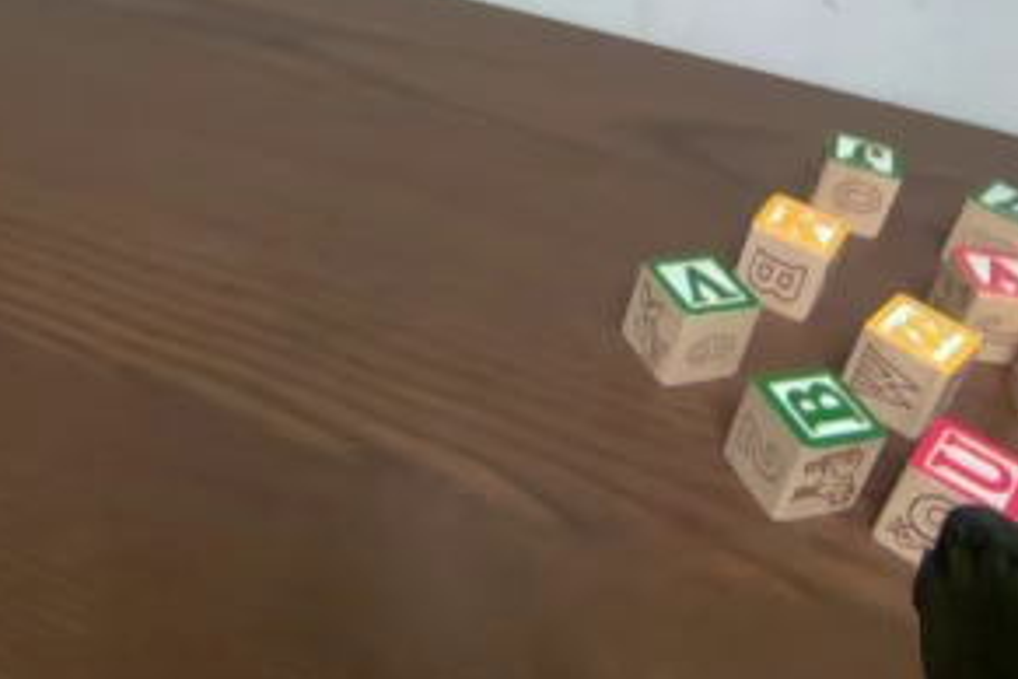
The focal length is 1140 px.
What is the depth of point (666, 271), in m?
0.380
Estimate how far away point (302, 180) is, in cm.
45.7
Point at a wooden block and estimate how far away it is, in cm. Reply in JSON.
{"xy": [806, 439], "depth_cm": 32.0}
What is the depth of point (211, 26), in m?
0.567
